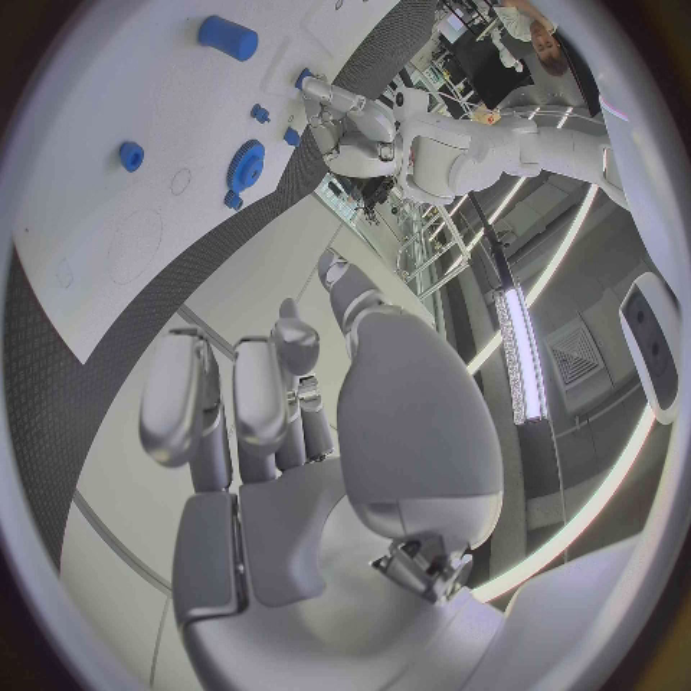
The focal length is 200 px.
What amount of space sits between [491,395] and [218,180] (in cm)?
275.5

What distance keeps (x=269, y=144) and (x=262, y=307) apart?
0.964 meters

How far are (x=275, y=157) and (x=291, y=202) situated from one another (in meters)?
0.318

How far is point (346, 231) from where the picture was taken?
4.330 ft

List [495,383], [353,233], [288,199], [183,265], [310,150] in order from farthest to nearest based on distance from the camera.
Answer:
1. [495,383]
2. [353,233]
3. [288,199]
4. [310,150]
5. [183,265]

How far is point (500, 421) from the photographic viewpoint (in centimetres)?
172.9

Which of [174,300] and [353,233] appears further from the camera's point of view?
[353,233]

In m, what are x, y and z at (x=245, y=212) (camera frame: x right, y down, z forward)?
(-0.179, -0.202, 0.312)

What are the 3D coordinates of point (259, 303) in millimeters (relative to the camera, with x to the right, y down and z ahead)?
(-473, -201, 1089)

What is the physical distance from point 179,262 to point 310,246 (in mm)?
1158

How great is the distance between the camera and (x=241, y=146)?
0.167 m

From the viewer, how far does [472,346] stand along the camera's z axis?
7.518ft

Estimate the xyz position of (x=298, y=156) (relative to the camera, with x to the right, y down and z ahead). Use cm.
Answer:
(-8.8, -32.6, 33.9)

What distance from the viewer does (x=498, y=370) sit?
6.331 ft

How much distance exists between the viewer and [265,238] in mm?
1040

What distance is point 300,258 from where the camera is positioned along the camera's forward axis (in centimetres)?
123.5

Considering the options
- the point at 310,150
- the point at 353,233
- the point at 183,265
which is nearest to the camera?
the point at 183,265

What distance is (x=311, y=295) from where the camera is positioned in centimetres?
137.0

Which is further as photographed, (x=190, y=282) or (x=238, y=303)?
(x=238, y=303)

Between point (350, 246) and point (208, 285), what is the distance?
0.960 metres

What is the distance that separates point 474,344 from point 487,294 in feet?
2.185

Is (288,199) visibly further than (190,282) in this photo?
Yes

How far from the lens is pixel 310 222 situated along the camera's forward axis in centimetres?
122.2
